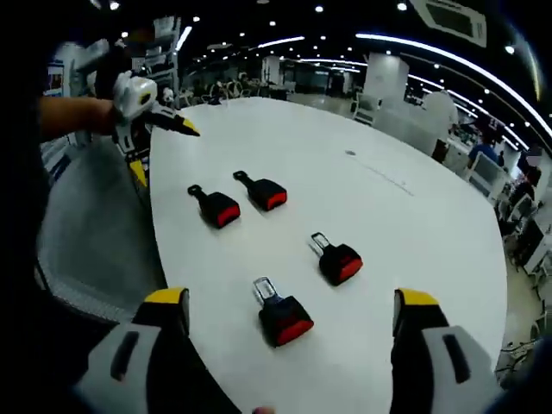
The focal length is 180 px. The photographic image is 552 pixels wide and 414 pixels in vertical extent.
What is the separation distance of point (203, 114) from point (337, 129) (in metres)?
0.646

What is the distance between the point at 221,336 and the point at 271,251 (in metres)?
0.144

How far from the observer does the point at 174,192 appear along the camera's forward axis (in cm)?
33.5

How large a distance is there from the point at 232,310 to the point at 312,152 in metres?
0.467

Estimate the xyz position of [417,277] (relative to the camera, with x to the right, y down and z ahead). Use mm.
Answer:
(248, 120, 253)

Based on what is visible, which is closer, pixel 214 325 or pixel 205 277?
pixel 214 325

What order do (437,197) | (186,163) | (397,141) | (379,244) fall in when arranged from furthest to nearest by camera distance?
(397,141) → (437,197) → (186,163) → (379,244)

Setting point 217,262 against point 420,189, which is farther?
point 420,189

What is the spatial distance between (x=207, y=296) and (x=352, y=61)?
198.49 inches

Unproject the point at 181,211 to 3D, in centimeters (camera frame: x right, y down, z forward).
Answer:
(-18.5, 0.0, 30.3)

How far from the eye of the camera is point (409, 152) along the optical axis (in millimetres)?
724

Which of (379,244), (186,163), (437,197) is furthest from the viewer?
(437,197)

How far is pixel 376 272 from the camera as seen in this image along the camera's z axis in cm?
25.7

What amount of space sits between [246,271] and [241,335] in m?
0.091

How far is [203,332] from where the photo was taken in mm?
172

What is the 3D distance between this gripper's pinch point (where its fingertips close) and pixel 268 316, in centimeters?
7.9

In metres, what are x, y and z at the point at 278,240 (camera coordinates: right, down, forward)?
(-0.006, 0.045, 0.285)

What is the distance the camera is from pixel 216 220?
276mm

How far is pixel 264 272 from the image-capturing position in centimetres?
24.4

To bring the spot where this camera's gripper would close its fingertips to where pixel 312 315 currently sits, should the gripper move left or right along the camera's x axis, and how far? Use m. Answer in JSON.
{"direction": "right", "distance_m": 0.036}

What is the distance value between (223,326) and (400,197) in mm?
484

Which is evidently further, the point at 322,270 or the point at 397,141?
the point at 397,141

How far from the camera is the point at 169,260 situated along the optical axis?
0.760 feet

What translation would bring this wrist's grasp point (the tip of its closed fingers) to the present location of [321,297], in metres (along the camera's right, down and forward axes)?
(0.049, 0.054, 0.099)

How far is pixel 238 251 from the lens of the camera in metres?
0.263

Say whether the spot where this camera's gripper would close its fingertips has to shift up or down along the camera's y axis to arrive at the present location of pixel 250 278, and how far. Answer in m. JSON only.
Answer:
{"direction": "down", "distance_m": 0.028}

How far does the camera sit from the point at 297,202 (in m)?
0.352
